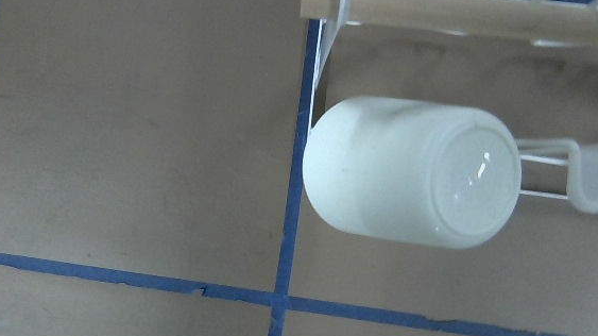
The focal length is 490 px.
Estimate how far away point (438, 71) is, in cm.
34.4
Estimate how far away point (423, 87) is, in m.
0.345
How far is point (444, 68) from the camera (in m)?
0.344
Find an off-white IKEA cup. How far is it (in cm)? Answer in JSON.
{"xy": [399, 170], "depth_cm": 19.9}
